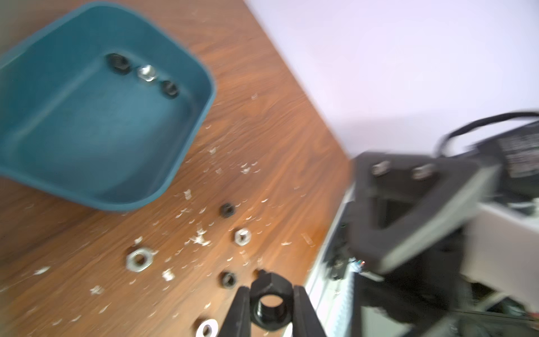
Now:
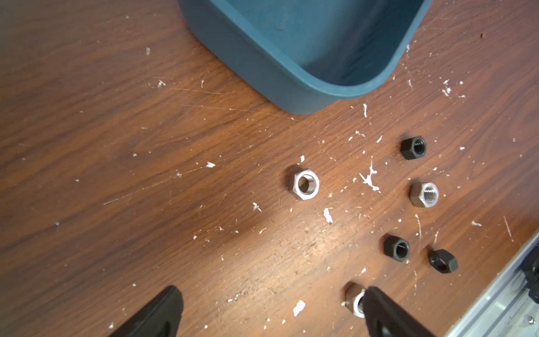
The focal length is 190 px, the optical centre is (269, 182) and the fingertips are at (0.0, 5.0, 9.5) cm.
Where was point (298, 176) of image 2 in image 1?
[130, 256]
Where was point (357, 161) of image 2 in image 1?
[187, 230]
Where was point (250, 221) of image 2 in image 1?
[89, 306]
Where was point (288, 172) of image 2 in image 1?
[125, 254]
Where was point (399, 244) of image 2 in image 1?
[229, 277]
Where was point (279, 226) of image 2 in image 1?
[121, 299]
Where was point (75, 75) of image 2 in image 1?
out of view
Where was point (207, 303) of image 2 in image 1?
out of view
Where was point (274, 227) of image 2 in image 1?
[115, 302]
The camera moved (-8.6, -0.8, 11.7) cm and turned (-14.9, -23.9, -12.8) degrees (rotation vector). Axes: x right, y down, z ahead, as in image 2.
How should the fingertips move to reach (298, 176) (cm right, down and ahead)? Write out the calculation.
In image 1: (130, 256)
Lens distortion: small
Corrected for the turn = (130, 256) rotated by (14.9, 23.9, 12.8) degrees = (226, 178)
Disparity in x = 226 - 298 = -72 px
Pixels from centre = 226 - 269 = -43 px
Depth = (focal length * move right - pixels from centre * move ahead) / disparity = (190 * (-8.6) - (-43) * 11.7) / (-72) = (-1634 - (-503.1)) / (-72) = -1130.9 / (-72) = 15.7 cm
Right of the camera = (x - centre x) * depth / focal length = (298 - 269) * 15.7 / 190 = 2.4 cm
Down from the camera = (y - centre y) * depth / focal length = (176 - 182) * 15.7 / 190 = -0.5 cm
Offset = (right, down, depth) - fingertips = (2.4, -0.5, 15.7) - (0.0, 5.0, 9.5) = (2.4, -5.5, 6.2) cm
Between the fingers? no
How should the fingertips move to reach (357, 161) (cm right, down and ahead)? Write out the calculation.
In image 1: (187, 230)
Lens distortion: small
Corrected for the turn = (187, 230) rotated by (14.9, 23.9, 12.8) degrees = (269, 169)
Disparity in x = 269 - 357 = -88 px
Pixels from centre = 269 - 269 = 0 px
Depth = (focal length * move right - pixels from centre * move ahead) / disparity = (190 * (-8.6) - 0 * 11.7) / (-88) = (-1634 - 0) / (-88) = -1634 / (-88) = 18.6 cm
Right of the camera = (x - centre x) * depth / focal length = (357 - 269) * 18.6 / 190 = 8.6 cm
Down from the camera = (y - centre y) * depth / focal length = (161 - 182) * 18.6 / 190 = -2.1 cm
Offset = (right, down, depth) - fingertips = (8.6, -2.1, 18.6) - (0.0, 5.0, 9.5) = (8.6, -7.1, 9.1) cm
Between the fingers? no
